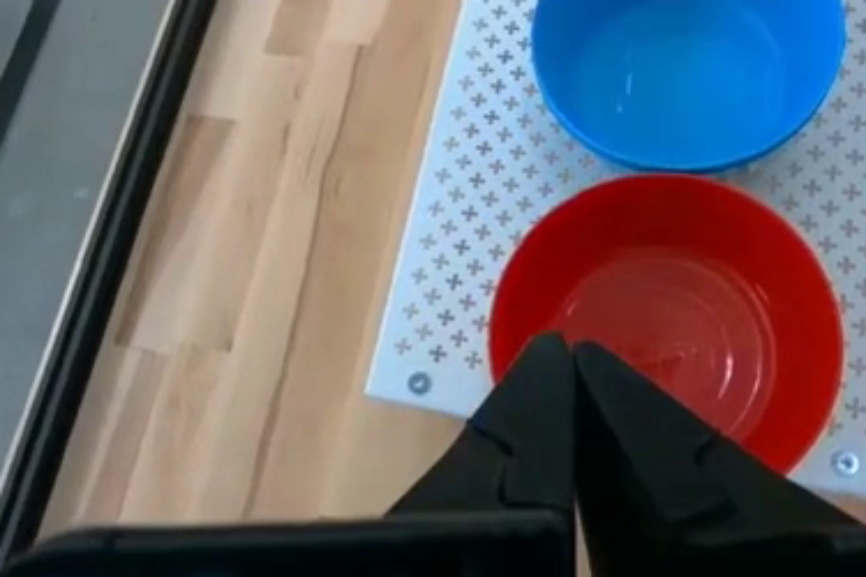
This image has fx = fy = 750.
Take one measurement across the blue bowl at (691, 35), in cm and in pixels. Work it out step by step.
Physical span: about 11.9 cm
Opposite edges: (532, 38), (844, 38)
Span in pixels = 844 - 532 = 312 px
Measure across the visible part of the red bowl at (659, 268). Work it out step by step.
Physical span: about 11.6 cm
Opposite edges: (517, 252), (842, 356)
Span in pixels = sqrt((842 - 517)^2 + (356 - 252)^2) = 341 px
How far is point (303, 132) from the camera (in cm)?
52.3
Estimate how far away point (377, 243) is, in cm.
48.8
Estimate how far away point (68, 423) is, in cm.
48.6
